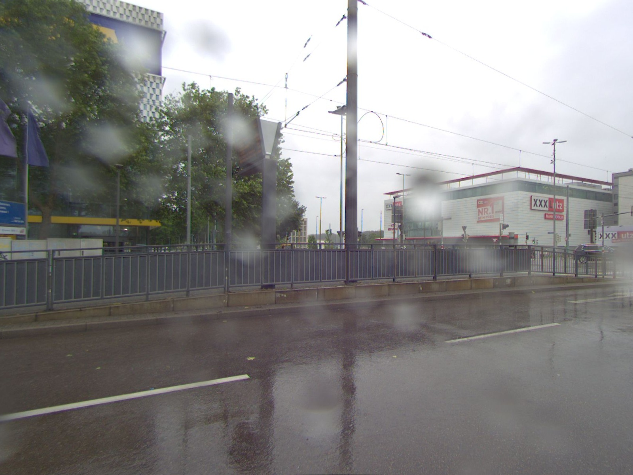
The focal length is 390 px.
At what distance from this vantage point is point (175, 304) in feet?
24.1

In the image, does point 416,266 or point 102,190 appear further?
point 102,190

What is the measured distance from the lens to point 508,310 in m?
12.1

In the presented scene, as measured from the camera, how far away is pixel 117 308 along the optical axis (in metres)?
6.91

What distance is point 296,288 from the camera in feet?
27.8

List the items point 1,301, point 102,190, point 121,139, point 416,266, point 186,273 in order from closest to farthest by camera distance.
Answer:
point 1,301, point 186,273, point 416,266, point 121,139, point 102,190

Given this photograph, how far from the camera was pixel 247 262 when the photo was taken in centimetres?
816

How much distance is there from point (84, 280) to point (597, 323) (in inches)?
676

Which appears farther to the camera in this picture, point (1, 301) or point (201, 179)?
point (201, 179)

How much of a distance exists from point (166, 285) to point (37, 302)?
1.91 metres

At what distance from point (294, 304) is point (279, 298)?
1.34 ft

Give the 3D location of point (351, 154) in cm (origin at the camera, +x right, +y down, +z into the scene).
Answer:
(87, -198, 971)

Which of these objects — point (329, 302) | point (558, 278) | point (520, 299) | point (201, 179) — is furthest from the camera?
point (201, 179)

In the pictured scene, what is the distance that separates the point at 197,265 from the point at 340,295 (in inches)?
126

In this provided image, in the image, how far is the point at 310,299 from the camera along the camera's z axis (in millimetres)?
8475

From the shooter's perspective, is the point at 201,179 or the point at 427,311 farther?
the point at 201,179

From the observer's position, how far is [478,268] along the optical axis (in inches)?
449

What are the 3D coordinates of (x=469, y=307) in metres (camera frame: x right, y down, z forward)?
(4.42, 1.96, 11.01)

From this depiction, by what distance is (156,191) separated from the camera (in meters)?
35.7

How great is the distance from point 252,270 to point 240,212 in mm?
29491

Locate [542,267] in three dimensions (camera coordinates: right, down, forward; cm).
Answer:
(788, 100, 1306)

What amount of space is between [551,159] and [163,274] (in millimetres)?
52044

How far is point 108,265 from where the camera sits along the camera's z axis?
6.99 m
